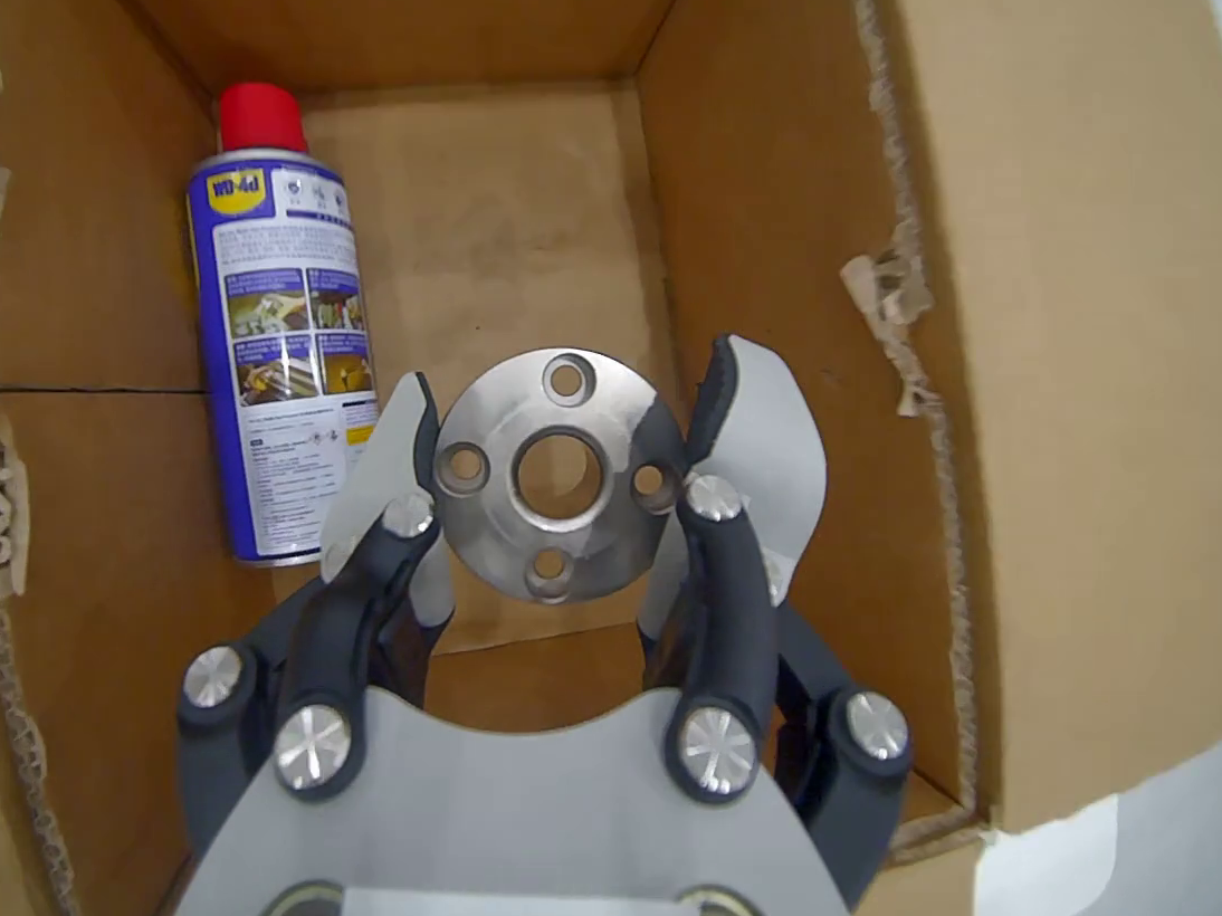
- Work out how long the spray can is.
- Around 0.191 m, longest side.
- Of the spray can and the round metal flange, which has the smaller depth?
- The spray can sits closer.
